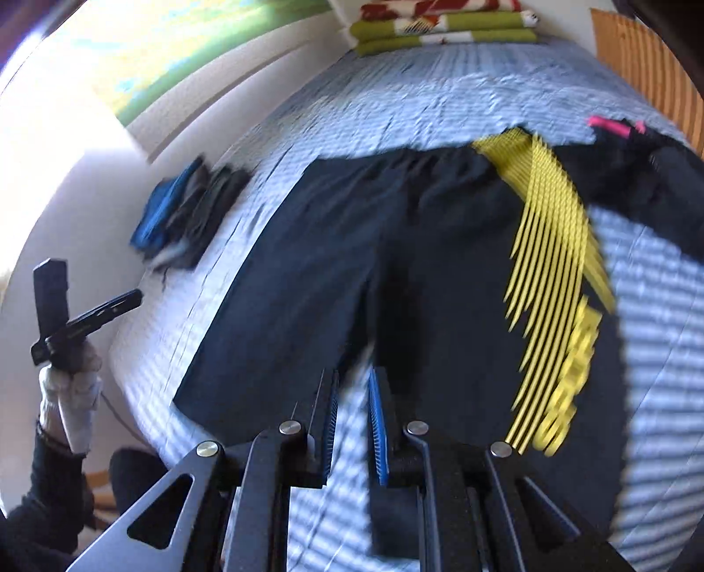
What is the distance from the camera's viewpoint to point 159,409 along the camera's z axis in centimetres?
34.4

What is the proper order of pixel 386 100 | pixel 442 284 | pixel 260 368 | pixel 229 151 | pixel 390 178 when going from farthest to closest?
pixel 229 151
pixel 386 100
pixel 390 178
pixel 260 368
pixel 442 284

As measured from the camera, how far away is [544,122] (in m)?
0.28

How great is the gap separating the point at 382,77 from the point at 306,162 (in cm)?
51.4

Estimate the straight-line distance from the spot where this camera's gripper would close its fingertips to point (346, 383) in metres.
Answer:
0.12

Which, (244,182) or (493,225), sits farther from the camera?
(244,182)

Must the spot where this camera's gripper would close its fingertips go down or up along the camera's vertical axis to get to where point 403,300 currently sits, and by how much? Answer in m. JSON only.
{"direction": "up", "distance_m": 0.041}

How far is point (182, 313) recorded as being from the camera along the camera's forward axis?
42.6 centimetres

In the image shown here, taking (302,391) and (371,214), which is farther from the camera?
(371,214)

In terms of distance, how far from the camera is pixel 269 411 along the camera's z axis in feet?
0.86

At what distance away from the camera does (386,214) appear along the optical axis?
313mm

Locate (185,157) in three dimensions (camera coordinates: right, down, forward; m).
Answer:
(-0.533, -0.472, 0.653)

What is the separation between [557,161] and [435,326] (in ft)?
0.85

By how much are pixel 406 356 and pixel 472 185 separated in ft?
0.71

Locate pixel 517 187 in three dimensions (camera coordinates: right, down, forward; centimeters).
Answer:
(19.2, -13.7, 25.4)

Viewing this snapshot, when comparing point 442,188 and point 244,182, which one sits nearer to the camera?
point 442,188

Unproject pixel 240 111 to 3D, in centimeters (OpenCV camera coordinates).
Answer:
(-42.0, -72.7, 76.6)

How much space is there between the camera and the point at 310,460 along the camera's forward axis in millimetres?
66

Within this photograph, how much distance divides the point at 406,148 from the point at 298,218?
0.20 metres

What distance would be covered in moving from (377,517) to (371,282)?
0.738ft

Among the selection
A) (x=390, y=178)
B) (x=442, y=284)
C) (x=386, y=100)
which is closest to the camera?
(x=442, y=284)

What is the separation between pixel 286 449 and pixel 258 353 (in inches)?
9.98

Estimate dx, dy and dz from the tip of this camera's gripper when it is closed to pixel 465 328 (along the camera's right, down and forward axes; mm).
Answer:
(95, -16, 90)

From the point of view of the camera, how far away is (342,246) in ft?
1.05

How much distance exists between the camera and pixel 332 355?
261mm

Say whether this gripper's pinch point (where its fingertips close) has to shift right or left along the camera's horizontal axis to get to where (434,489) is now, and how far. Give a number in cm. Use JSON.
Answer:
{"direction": "right", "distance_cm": 1.8}

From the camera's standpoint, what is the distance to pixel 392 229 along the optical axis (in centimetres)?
29.7
